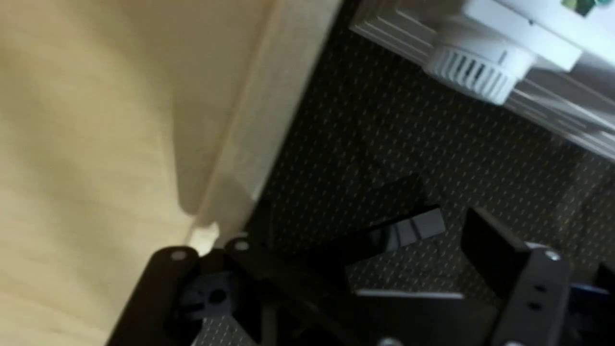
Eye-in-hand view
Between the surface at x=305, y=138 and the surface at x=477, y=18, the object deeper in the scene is the surface at x=305, y=138.
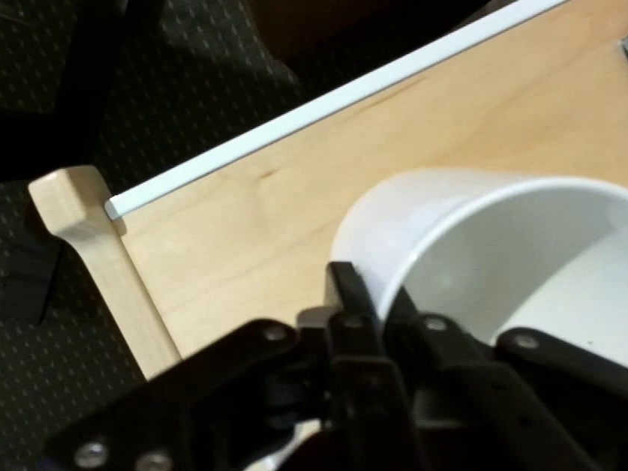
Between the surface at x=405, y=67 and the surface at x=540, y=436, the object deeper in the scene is the surface at x=405, y=67.
